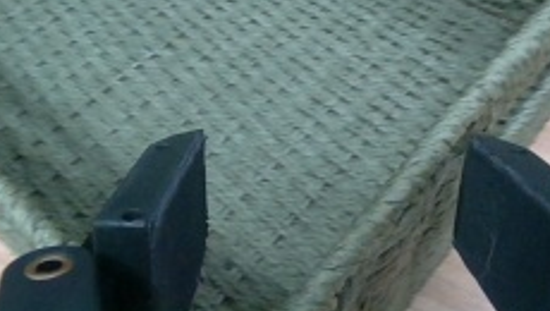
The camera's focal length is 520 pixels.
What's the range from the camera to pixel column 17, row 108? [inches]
10.7 in
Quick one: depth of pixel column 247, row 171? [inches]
9.3 in
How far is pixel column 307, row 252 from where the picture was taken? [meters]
0.211 m
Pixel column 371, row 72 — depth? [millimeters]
267 mm
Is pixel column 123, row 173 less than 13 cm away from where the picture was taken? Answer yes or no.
no
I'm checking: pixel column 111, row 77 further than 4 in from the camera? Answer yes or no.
yes
